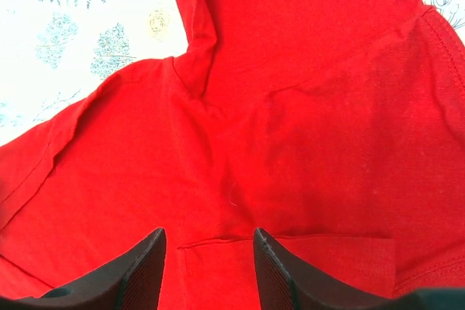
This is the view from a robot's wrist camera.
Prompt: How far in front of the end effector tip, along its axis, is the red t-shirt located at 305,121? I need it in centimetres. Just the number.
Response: 9.3

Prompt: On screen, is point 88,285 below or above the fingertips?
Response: below

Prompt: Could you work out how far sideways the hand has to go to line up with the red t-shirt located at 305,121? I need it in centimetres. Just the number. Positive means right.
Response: 6.5

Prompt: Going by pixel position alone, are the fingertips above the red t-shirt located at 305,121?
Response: no

